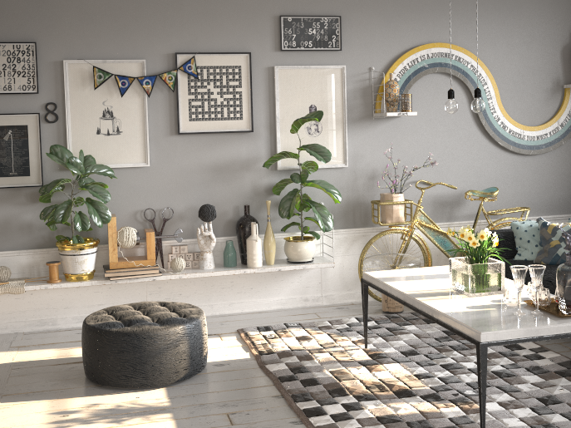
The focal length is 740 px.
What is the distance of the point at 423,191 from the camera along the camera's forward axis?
5.83 metres

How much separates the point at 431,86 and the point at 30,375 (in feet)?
12.2

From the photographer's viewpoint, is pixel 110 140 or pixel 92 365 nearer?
pixel 92 365

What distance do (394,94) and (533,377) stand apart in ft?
8.18

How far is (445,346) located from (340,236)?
4.94ft

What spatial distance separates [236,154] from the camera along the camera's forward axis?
221 inches

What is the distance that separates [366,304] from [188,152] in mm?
1845

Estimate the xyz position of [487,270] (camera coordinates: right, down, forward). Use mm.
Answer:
(1055, 293, 3884)

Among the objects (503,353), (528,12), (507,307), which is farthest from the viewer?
(528,12)

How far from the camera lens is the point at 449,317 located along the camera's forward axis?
11.6 feet

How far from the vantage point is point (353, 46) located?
5.77 meters

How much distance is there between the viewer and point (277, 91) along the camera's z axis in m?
5.63

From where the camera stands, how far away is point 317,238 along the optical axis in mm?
5547

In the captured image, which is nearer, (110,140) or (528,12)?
(110,140)

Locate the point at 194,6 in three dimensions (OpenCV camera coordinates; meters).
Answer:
(-0.68, -1.56, 5.42)

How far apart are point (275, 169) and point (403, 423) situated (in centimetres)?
265

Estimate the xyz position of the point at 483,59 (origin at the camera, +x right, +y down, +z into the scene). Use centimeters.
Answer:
(164, -128, 607)

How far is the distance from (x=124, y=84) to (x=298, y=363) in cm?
239

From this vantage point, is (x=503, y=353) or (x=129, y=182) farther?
(x=129, y=182)

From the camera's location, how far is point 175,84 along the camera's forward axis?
5448mm

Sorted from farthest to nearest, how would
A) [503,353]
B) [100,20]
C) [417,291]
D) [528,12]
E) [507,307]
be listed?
[528,12], [100,20], [503,353], [417,291], [507,307]

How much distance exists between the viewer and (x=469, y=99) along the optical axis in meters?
6.07

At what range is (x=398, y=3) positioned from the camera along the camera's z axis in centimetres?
583
